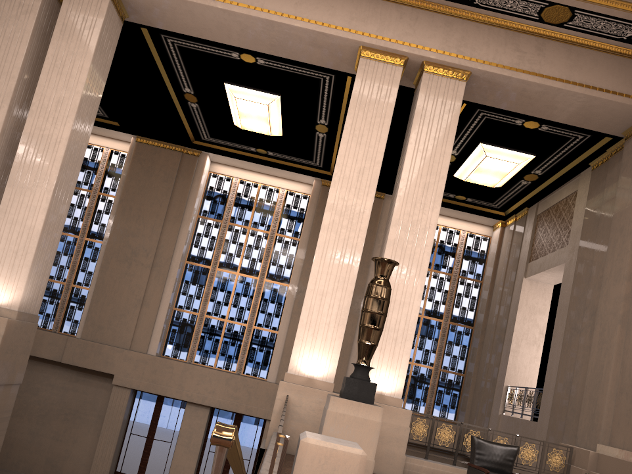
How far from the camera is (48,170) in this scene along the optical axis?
8927 mm

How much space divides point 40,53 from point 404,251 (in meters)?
6.71

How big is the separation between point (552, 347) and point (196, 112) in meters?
9.46

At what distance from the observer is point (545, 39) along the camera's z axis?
954cm

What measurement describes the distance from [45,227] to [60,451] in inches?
332

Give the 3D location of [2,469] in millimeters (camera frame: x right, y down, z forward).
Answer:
(-8065, 5940, 14350)

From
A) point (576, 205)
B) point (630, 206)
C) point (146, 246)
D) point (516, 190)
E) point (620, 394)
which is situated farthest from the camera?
point (146, 246)

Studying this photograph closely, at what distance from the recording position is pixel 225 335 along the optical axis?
51.5 ft

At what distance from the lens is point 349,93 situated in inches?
441

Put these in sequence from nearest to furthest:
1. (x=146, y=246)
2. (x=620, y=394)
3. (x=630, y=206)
(x=620, y=394)
(x=630, y=206)
(x=146, y=246)

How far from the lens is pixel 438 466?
804 cm

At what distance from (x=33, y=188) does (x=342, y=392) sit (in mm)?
5621

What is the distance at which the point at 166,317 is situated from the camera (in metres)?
15.3

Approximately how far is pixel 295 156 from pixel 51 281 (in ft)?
24.6

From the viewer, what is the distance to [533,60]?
31.0 ft

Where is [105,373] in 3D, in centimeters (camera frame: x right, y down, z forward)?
(-556, 358, 1501)

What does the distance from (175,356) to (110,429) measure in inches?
97.8

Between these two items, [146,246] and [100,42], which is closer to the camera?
[100,42]

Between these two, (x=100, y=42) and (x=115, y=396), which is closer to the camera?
(x=100, y=42)

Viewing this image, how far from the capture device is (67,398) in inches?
584

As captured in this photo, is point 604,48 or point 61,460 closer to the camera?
point 604,48

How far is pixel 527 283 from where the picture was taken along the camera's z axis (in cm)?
1370

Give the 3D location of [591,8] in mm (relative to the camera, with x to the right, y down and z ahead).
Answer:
(4036, -3315, 8865)
